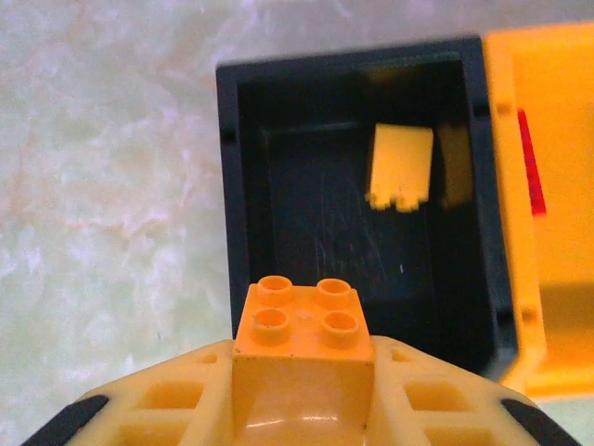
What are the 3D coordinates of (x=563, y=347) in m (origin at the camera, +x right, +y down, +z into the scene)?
(0.156, 0.073, 0.211)

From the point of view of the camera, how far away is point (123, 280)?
0.801ft

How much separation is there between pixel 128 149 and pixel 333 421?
0.757 ft

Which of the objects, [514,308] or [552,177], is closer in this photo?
[514,308]

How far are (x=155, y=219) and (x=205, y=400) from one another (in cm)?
20.1

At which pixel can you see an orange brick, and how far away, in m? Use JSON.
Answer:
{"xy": [303, 335], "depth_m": 0.082}

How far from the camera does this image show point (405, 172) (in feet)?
0.662

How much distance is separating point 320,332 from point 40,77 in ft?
0.940

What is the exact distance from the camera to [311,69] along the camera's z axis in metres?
0.163

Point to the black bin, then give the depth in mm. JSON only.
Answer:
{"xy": [229, 186], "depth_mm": 163}

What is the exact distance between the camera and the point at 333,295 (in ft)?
0.309

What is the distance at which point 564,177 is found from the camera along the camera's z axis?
225 mm

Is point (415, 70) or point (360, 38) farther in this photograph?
point (360, 38)

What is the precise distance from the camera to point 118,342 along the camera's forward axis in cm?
24.2

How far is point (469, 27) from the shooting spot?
0.238 metres

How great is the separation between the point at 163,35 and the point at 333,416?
10.41 inches

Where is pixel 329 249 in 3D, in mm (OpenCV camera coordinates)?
(20, 17, 233)

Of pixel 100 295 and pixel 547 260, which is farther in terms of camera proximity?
pixel 100 295

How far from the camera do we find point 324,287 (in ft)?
0.335
